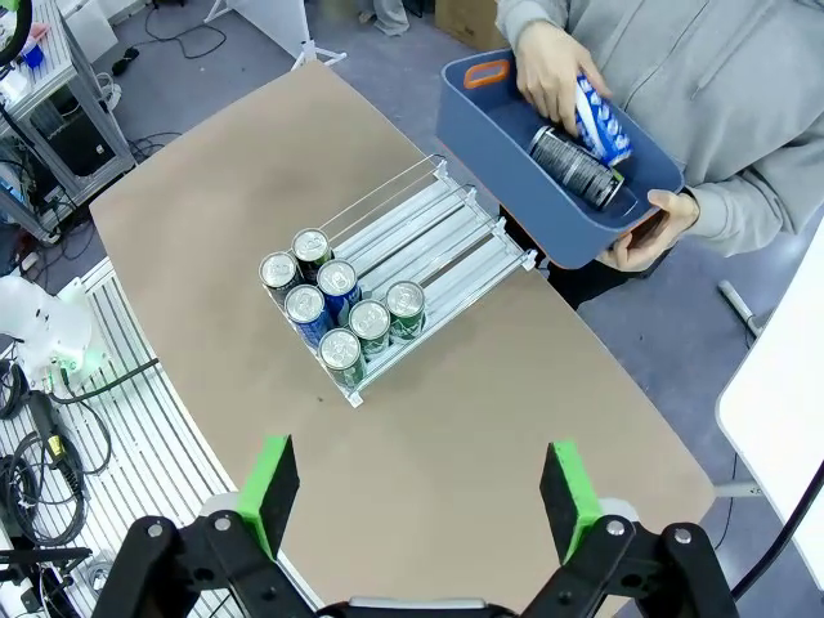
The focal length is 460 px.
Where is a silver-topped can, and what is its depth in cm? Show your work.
Location: (367, 316)
Edges: (357, 335), (389, 318)
Size in pixels = √((389 − 357)² + (335 − 318)²) = 36 px
Actual size ≈ 4.5 cm
Depth = focal length × actual size ÷ size in pixels = 460 × 4.5 ÷ 36 = 57.5 cm
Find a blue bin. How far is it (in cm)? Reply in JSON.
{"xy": [487, 122], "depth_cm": 47.4}
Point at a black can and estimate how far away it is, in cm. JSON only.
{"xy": [573, 168], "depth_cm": 49.8}
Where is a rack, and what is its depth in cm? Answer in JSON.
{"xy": [421, 231], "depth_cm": 77.0}
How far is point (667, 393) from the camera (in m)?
1.626
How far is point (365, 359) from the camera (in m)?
0.638
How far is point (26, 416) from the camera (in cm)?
76.5
